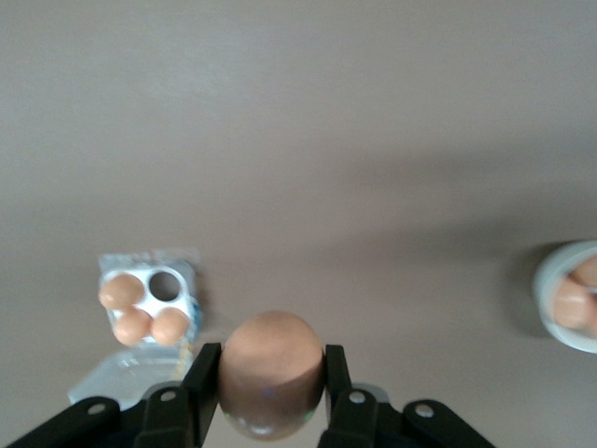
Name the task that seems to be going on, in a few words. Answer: Moving eggs between a bowl and a carton.
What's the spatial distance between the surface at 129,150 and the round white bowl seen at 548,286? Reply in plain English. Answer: Somewhere around 18.4 inches.
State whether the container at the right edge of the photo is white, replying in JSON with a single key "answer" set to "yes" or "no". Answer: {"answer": "yes"}
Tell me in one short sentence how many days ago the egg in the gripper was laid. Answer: The photo can't show how long ago that egg was laid.
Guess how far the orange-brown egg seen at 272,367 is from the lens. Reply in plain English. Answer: Roughly 5.5 inches from the viewpoint.
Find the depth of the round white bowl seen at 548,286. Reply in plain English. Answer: That's 14.8 inches.
